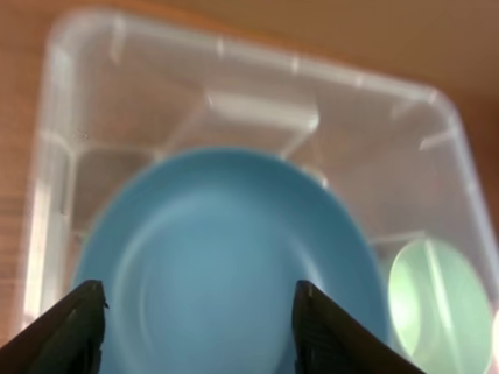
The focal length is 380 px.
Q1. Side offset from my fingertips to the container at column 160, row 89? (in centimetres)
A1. Left by 2.6 cm

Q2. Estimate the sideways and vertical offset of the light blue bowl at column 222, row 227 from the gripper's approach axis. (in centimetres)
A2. Right by 1.5 cm and down by 9.5 cm

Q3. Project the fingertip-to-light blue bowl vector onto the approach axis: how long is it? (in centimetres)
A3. 16.4 cm

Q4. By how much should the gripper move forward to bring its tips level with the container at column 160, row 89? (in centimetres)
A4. 16.6 cm

